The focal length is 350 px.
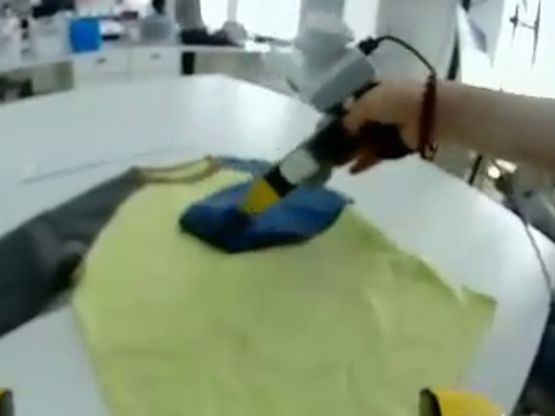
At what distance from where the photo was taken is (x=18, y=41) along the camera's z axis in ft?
5.082

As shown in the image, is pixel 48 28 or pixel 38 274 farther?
pixel 48 28

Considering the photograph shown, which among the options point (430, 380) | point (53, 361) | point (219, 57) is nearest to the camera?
point (53, 361)

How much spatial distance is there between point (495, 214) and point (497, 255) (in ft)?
0.538

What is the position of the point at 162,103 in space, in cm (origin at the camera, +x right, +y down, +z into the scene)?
(-26.7, -25.8, 78.0)

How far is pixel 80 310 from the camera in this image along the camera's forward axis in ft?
0.752

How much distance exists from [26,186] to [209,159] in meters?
0.269

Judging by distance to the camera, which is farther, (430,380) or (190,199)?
(190,199)

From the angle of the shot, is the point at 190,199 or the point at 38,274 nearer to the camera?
the point at 38,274

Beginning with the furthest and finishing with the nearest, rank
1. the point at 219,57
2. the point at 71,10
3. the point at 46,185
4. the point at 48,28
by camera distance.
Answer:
the point at 71,10, the point at 219,57, the point at 48,28, the point at 46,185

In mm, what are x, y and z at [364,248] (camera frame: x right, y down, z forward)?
(97, 42, 372)

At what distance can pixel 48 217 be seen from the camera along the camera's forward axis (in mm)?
323

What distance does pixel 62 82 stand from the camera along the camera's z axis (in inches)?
84.20

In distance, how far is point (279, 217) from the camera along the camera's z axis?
390 mm

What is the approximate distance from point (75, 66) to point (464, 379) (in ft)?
7.814

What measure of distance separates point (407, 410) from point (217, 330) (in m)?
0.157

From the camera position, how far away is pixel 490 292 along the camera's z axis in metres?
0.350

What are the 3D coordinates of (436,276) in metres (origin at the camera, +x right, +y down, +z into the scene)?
(0.177, 0.068, 0.347)

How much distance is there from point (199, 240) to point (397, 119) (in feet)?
0.708

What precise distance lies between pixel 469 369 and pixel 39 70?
4812 mm

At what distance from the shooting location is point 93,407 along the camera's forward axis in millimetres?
168

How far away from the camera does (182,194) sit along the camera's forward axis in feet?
1.335

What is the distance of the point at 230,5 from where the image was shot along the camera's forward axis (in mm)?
5204
